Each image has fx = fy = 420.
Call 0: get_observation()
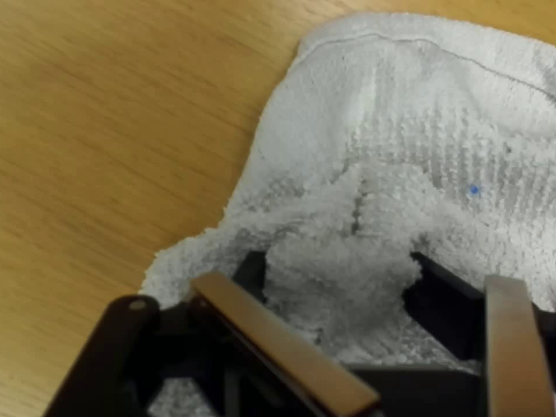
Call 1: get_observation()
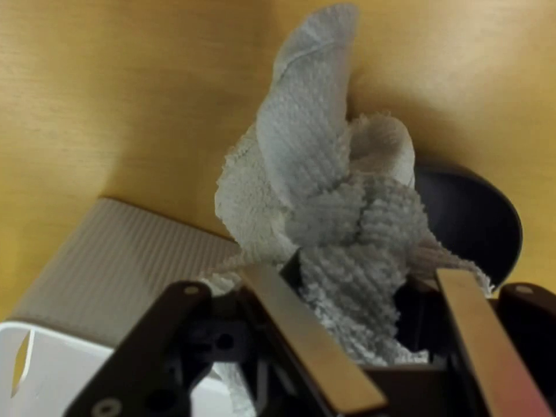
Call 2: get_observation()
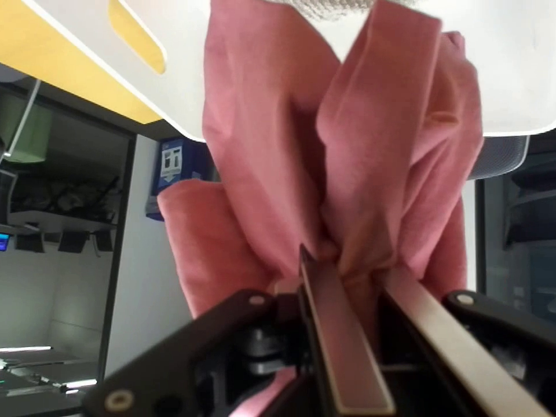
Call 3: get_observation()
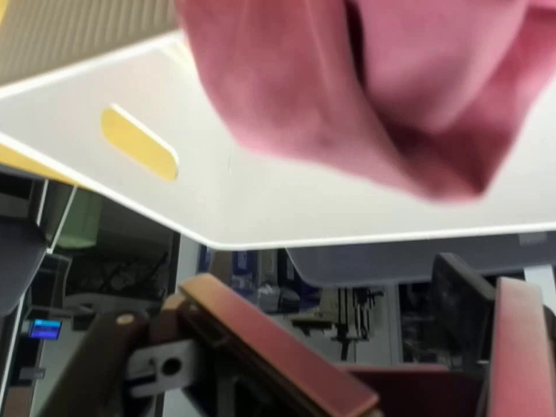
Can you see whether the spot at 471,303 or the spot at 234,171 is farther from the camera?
the spot at 234,171
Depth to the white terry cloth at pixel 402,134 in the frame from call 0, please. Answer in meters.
roughly 0.158 metres
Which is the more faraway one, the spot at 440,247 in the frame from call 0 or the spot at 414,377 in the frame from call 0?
the spot at 440,247 in the frame from call 0
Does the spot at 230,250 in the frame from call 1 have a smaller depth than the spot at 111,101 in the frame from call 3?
no
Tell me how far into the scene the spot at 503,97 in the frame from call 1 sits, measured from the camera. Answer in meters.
roughly 0.333 metres
